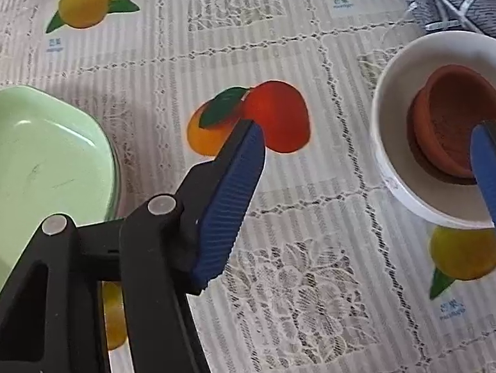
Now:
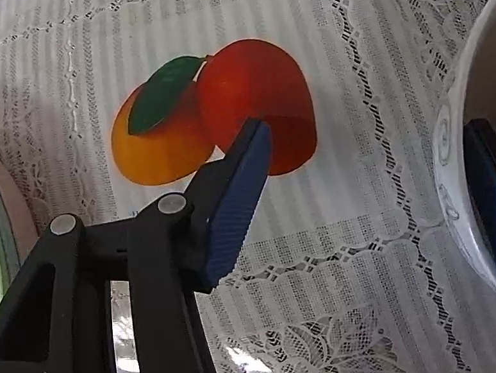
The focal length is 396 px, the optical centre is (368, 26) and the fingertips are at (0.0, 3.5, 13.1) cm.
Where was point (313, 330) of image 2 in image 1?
[301, 248]
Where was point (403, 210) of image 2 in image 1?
[357, 177]
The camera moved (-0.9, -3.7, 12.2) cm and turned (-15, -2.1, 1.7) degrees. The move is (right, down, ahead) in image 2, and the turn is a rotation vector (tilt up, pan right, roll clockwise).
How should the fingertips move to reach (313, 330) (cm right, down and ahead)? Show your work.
In image 1: (301, 248)
Lens distortion: too large to triangulate
Depth by eye ≈ 11.2 cm
Right of the camera ≈ -2.0 cm
Down from the camera ≈ 11.1 cm
From the fingertips = (right, down, depth) - fingertips = (-2.0, 11.1, 11.2) - (0.0, 3.5, 13.1) = (-2.0, 7.6, -1.9) cm
Between the fingers? no
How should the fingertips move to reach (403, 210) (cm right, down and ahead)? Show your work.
In image 1: (357, 177)
Lens distortion: large, but it has little effect on this depth
With the camera's turn undone = (357, 177) rotated by (15, 2.1, -1.7) degrees = (375, 67)
Shift in y = 67 - 210 = -143 px
Pixels from centre = 67 - 26 = 41 px
Depth = (focal length · move down - pixels from centre · move ahead) / shift = (396 · (-3.7) - 41 · 12.2) / (-143) = (-1465.2 - 500.2) / (-143) = -1965.4 / (-143) = 13.7 cm
Right of the camera ≈ 1.3 cm
Down from the camera ≈ 6.8 cm
From the fingertips = (right, down, depth) - fingertips = (1.3, 6.8, 13.7) - (0.0, 3.5, 13.1) = (1.3, 3.3, 0.6) cm
Between the fingers? no
